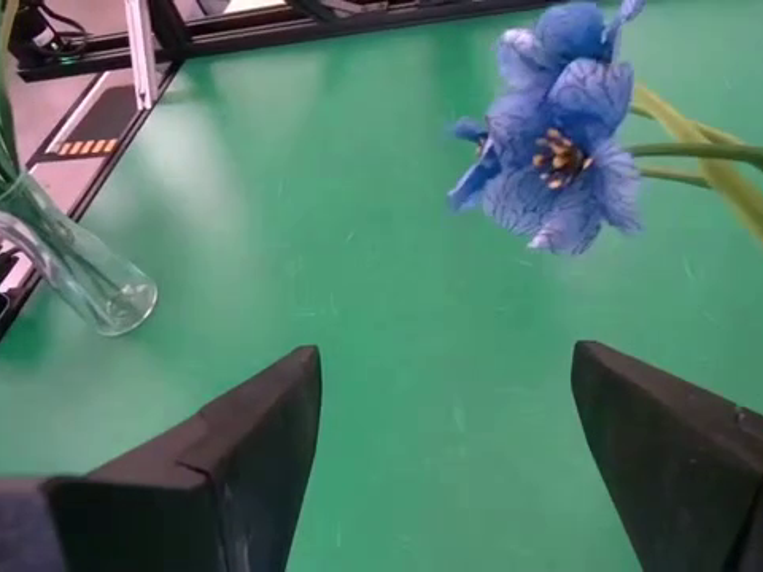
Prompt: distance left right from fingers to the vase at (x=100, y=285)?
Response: Roughly 239mm left for the vase at (x=100, y=285).

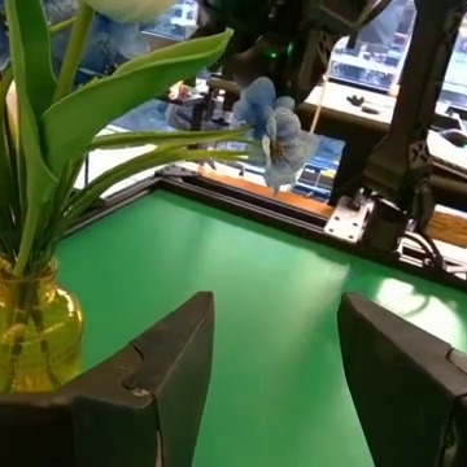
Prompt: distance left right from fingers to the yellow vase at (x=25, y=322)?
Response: Roughly 132mm left for the yellow vase at (x=25, y=322).

